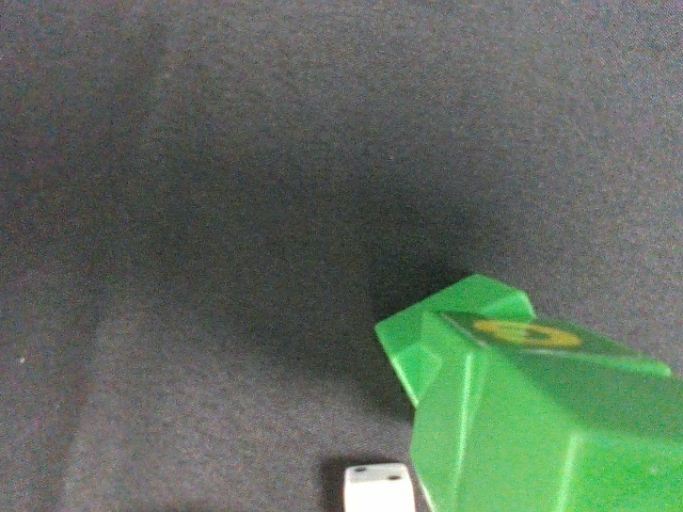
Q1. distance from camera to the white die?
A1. about 15.8 cm

